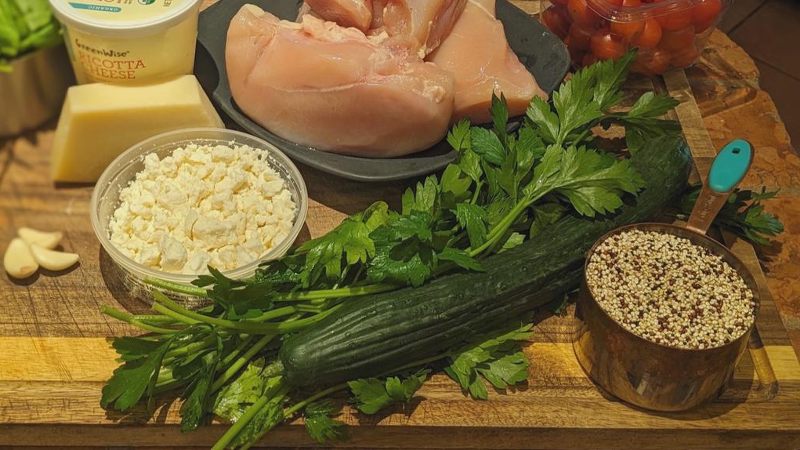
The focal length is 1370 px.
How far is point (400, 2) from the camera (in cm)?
86.5
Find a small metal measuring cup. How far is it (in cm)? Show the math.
Position in the image: (652, 359)
Edge pixels: (630, 403), (742, 139)
Size in the image = sqrt((742 - 630)^2 + (403 - 139)^2) = 287 px
Actual size: about 15.1 cm
Depth = focal length * actual size / size in the image = 1370 * 15.1 / 287 = 72.1 cm
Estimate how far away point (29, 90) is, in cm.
85.1
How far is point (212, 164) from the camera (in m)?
0.800
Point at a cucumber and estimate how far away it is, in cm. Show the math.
Position in the image: (473, 293)
Edge pixels: (290, 381), (687, 179)
Size in the image = sqrt((687 - 290)^2 + (381 - 179)^2) = 445 px
Actual size: about 23.7 cm
Depth = focal length * actual size / size in the image = 1370 * 23.7 / 445 = 73.0 cm
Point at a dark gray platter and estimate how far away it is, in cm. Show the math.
Position in the image: (338, 164)
Edge pixels: (194, 62), (555, 88)
Size in the image = sqrt((555 - 194)^2 + (88 - 62)^2) = 362 px
Actual size: about 23.9 cm
Depth = focal length * actual size / size in the image = 1370 * 23.9 / 362 = 90.5 cm
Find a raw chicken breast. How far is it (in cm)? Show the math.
Position in the image: (336, 85)
Edge pixels: (226, 52), (448, 121)
Size in the image = sqrt((448 - 226)^2 + (121 - 52)^2) = 232 px
Actual size: about 14.2 cm
Depth = focal length * actual size / size in the image = 1370 * 14.2 / 232 = 83.9 cm
